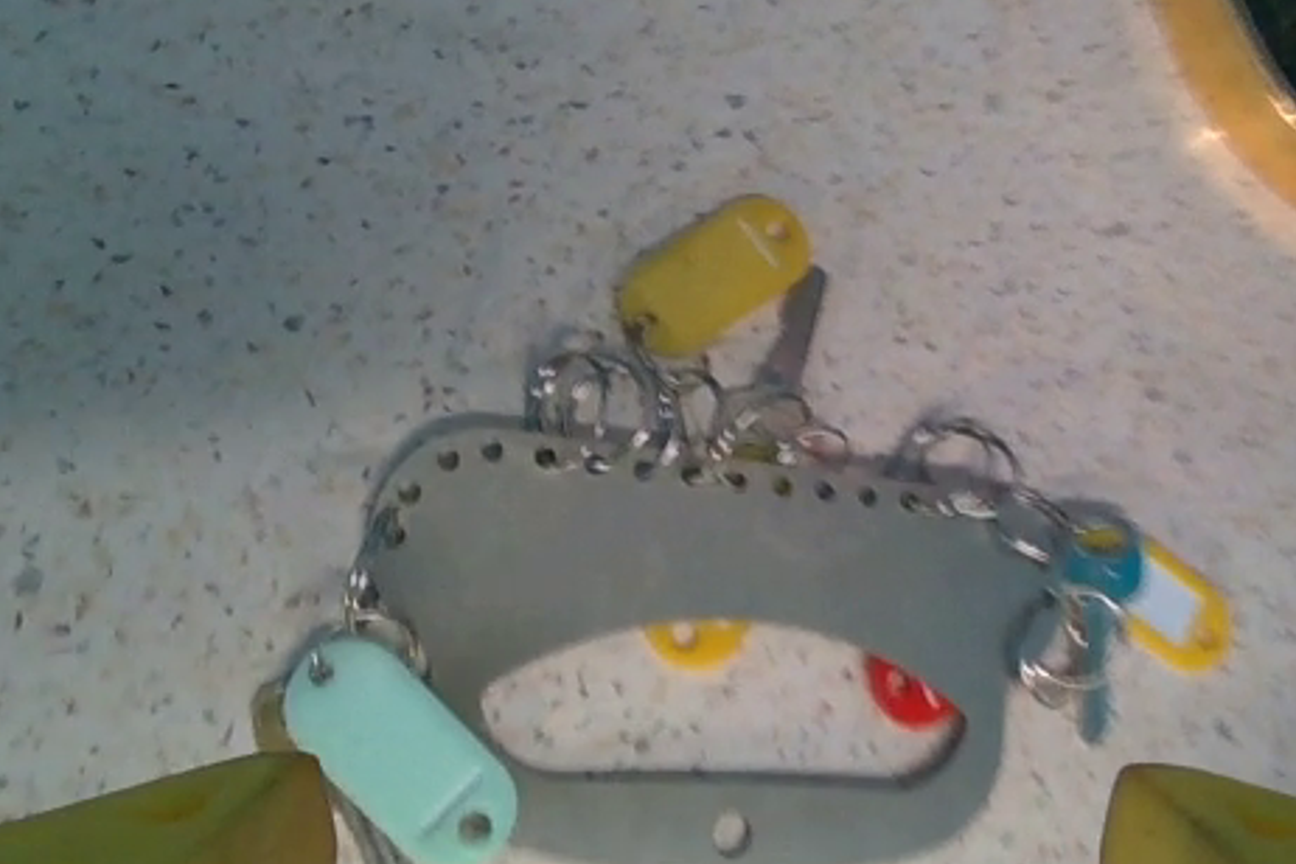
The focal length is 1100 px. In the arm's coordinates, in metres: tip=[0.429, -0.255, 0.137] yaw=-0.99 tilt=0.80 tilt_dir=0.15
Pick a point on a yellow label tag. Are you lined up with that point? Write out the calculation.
Yellow label tag: at (741, 256)
Where the gripper would land if lowered straight down: (467, 744)
Gap right in the image ~ 0.053 m
Gap up in the image ~ 0.101 m
Image right, in the arm's axes = (cos(yaw), sin(yaw)) = (cos(-0.99), sin(-0.99)) = (0.549, -0.836)
Image up, in the arm's axes = (-sin(yaw), cos(yaw)) = (0.836, 0.549)
Move = gap right * image right + gap up * image up = 0.053 * (0.549, -0.836) + 0.101 * (0.836, 0.549) = (0.114, 0.011) m
Goal = tip + move = (0.429, -0.255) + (0.114, 0.011) = (0.543, -0.244) m
Length of the move = sqrt(0.114**2 + 0.011**2) = 0.115 m
Lined up (within 0.02 m)? 0.115 >= 0.02, so no
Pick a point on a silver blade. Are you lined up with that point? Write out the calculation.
Silver blade: at (786, 363)
Where the gripper would land if lowered straight down: (467, 744)
Gap right in the image ~ 0.067 m
Gap up in the image ~ 0.080 m
Image right, in the arm's axes = (cos(yaw), sin(yaw)) = (cos(-0.99), sin(-0.99)) = (0.549, -0.836)
Image up, in the arm's axes = (-sin(yaw), cos(yaw)) = (0.836, 0.549)
Move = gap right * image right + gap up * image up = 0.067 * (0.549, -0.836) + 0.080 * (0.836, 0.549) = (0.104, -0.012) m
Goal = tip + move = (0.429, -0.255) + (0.104, -0.012) = (0.533, -0.267) m
Length of the move = sqrt(0.104**2 + (-0.012)**2) = 0.105 m
Lined up (within 0.02 m)? 0.105 >= 0.02, so no
